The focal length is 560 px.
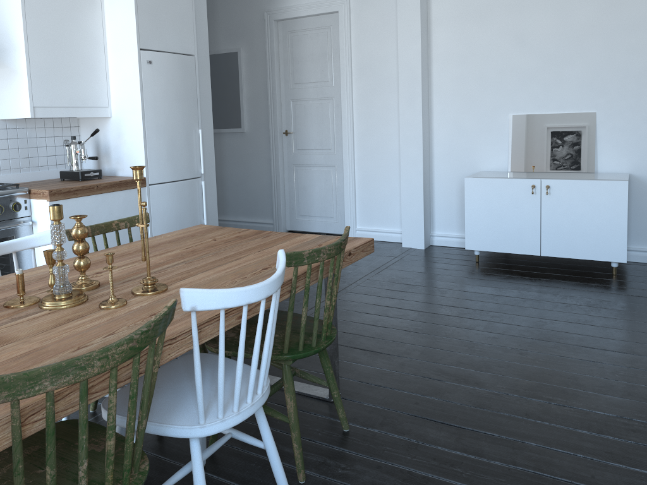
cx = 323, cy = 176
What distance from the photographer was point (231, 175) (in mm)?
6583

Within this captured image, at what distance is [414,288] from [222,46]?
3794 mm

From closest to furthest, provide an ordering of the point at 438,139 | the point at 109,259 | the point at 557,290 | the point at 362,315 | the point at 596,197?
the point at 109,259, the point at 362,315, the point at 557,290, the point at 596,197, the point at 438,139

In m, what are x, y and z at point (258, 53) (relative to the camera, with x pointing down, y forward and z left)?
(-1.37, 6.22, 0.73)

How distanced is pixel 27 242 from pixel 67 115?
6.17ft

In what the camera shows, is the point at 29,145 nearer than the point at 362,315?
No

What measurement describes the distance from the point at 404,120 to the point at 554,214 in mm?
1605

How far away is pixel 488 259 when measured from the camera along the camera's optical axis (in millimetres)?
4810

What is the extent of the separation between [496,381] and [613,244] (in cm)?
210

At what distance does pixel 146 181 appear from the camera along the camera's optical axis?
4106 millimetres

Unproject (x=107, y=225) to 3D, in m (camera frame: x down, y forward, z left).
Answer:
(0.23, 2.58, 1.00)

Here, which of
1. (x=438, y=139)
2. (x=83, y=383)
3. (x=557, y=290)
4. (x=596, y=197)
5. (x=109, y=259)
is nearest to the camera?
(x=83, y=383)

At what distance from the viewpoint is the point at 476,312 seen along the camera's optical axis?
3.54 meters

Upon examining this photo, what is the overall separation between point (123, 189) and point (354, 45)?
2807 mm

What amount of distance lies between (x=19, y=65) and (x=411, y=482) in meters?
3.39

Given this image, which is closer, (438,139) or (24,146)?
(24,146)

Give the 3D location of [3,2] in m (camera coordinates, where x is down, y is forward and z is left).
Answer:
(-1.15, 3.67, 2.11)

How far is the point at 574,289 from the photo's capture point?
393 cm

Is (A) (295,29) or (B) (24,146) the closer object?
(B) (24,146)

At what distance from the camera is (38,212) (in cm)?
349

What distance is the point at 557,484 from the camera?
1.87m

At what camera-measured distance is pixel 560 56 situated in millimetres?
4706

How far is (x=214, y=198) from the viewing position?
488 cm
